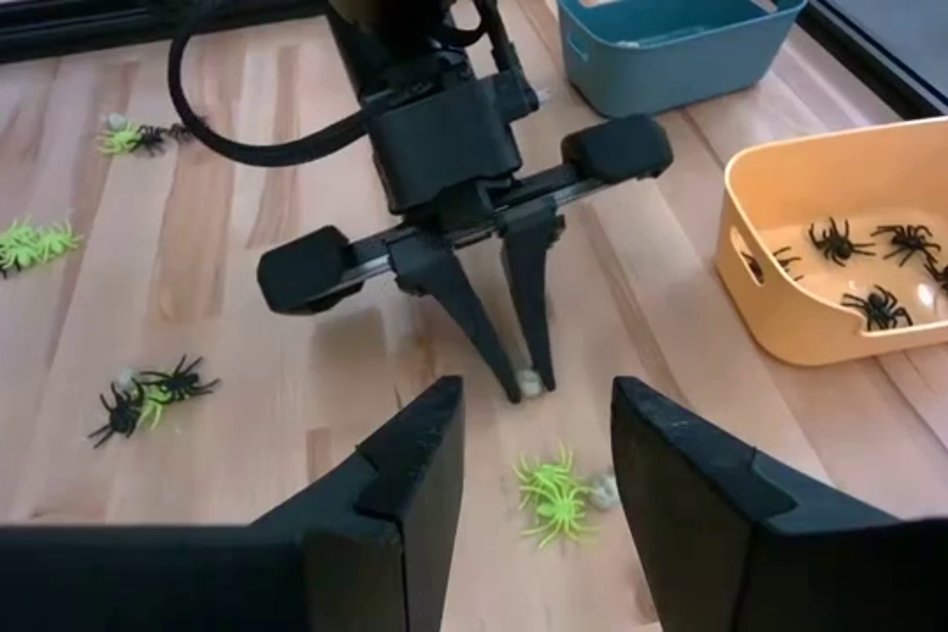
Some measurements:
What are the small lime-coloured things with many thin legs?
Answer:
Toy spiders
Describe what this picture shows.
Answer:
A black robot gripper holds a small pale object above a wooden surface scattered with green and black toy spiders, with an orange bin and a blue bin off to the right.
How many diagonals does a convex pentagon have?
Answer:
Five
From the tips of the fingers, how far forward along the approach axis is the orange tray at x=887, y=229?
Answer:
21.4 cm
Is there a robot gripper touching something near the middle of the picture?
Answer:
Yes, a small pale object.
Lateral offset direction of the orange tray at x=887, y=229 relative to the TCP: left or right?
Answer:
right
